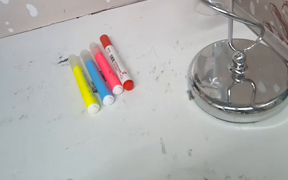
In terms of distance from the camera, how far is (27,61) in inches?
18.13

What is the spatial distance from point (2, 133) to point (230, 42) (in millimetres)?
322

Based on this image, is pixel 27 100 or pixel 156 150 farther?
pixel 27 100

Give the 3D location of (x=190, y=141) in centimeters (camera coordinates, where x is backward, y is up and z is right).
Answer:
(-27.4, -5.7, 5.8)

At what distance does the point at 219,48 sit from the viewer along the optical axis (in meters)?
0.343

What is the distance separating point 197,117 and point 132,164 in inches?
3.69

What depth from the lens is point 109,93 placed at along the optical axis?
0.342m

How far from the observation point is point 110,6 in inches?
22.80

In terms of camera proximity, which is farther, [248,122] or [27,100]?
[27,100]

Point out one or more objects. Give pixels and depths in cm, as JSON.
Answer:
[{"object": "chrome stand", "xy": [240, 89], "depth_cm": 28.2}]

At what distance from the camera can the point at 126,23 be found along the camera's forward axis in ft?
1.586

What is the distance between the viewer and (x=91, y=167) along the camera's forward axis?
0.941 feet

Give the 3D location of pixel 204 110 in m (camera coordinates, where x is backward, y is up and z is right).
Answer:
(-0.295, -0.025, 0.081)

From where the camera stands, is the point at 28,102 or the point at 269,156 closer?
the point at 269,156

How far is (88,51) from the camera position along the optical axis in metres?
0.436

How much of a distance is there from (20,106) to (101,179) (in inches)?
7.19

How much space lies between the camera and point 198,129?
0.282m

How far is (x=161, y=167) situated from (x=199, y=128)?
0.202 ft
